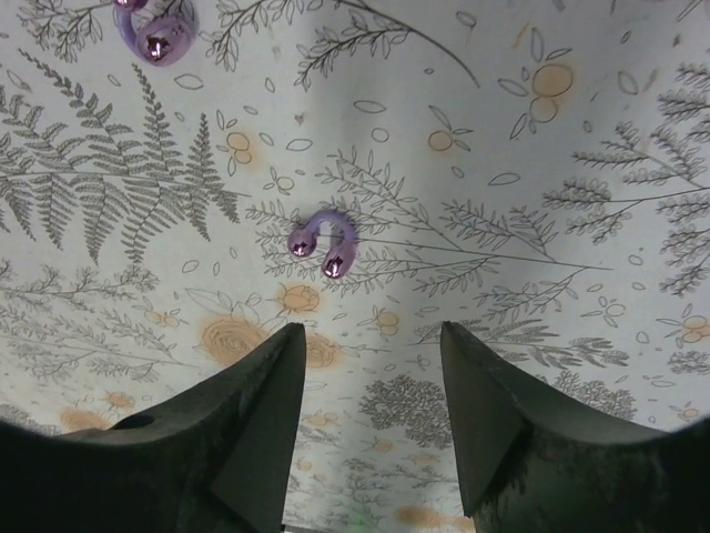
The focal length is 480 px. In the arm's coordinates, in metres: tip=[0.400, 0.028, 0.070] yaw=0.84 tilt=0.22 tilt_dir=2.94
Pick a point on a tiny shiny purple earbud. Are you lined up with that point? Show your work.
Tiny shiny purple earbud: pixel (303, 239)
Going straight down, the gripper lands at: (392, 215)
Error right in the image ≈ -0.037 m
Error up in the image ≈ -0.011 m
Image right, in the arm's axes = (cos(yaw), sin(yaw)) = (cos(0.84), sin(0.84)) = (0.667, 0.745)
Image up, in the arm's axes = (-sin(yaw), cos(yaw)) = (-0.745, 0.667)
Move = error right × image right + error up × image up = -0.037 × (0.667, 0.745) + (-0.011) × (-0.745, 0.667) = (-0.016, -0.035) m
Goal = tip + move = (0.400, 0.028) + (-0.016, -0.035) = (0.384, -0.007) m
Length of the move = √((-0.016)² + (-0.035)²) = 0.038 m
Lined up (within 0.02 m)? 0.038 ≥ 0.02, so no
